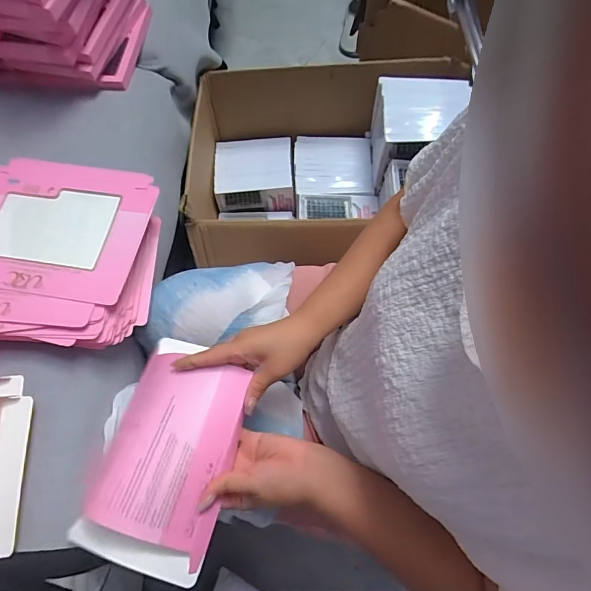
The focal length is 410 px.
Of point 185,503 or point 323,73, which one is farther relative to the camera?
point 323,73

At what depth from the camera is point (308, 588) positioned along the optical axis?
0.788 metres

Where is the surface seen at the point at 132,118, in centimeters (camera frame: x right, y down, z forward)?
(-28.0, -30.6, 70.7)

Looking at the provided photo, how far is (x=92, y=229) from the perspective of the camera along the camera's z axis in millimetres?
513

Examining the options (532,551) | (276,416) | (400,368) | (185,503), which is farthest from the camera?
(276,416)

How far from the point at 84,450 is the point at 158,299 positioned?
8.01 inches

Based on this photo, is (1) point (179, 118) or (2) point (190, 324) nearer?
(2) point (190, 324)

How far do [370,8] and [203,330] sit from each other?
2.679ft

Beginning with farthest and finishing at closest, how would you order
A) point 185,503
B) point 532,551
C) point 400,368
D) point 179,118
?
point 179,118, point 185,503, point 400,368, point 532,551

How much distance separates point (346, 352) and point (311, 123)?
0.674m

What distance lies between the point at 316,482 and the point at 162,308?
29.7cm

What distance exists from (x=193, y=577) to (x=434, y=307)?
0.340 m

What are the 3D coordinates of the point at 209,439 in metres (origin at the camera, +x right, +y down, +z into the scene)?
(-0.088, 0.147, 0.420)

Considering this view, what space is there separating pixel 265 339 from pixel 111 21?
1.969 feet

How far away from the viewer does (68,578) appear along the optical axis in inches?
17.08

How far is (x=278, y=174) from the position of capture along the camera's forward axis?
923 mm

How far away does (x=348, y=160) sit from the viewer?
935mm

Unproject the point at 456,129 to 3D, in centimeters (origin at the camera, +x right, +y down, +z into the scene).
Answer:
(13.1, -13.6, 33.6)

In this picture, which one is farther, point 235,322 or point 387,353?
point 235,322

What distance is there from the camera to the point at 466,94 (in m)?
0.788

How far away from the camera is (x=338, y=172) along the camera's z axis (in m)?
0.929

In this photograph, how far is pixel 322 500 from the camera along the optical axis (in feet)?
1.295

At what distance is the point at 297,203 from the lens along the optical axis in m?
0.929
